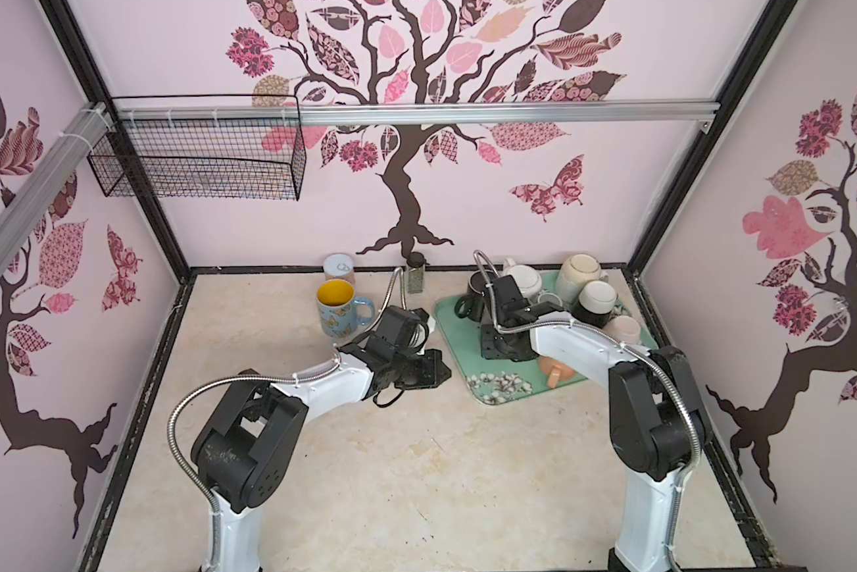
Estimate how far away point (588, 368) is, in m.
0.625
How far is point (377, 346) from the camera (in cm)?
76.7
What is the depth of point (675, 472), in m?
0.561
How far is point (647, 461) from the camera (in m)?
0.532
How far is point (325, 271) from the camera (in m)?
1.157
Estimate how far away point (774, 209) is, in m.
0.835
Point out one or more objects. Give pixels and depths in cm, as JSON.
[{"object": "glass spice jar black lid", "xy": [416, 261], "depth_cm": 112.9}, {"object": "white pink tape roll", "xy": [337, 266], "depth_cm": 115.9}, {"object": "cream beige mug", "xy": [577, 269], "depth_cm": 110.6}]
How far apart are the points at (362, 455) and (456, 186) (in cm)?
63.5
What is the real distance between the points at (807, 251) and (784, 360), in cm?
19.0
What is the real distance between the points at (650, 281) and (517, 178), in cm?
47.5
